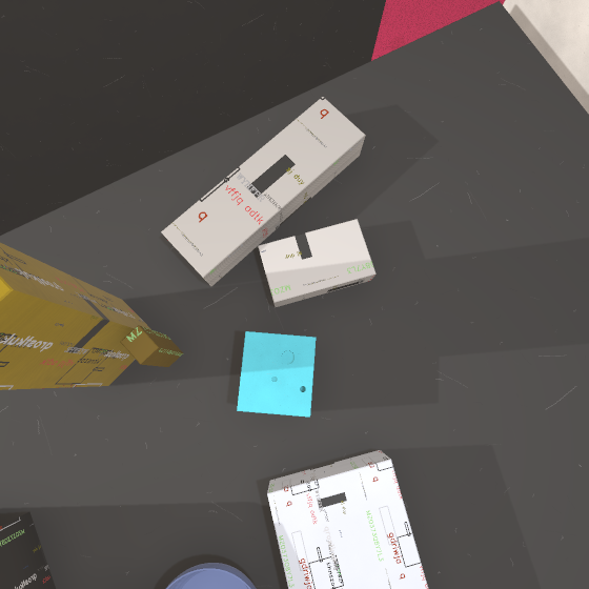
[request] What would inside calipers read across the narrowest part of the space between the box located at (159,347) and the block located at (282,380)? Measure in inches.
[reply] 2.8 in.
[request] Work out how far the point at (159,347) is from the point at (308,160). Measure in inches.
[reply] 9.6 in.
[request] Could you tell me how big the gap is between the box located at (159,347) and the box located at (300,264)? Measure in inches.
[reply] 4.3 in.
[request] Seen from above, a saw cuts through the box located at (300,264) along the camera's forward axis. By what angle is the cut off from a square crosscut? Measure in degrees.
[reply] 16 degrees.
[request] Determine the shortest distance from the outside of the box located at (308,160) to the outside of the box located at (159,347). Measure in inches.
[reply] 2.7 in.
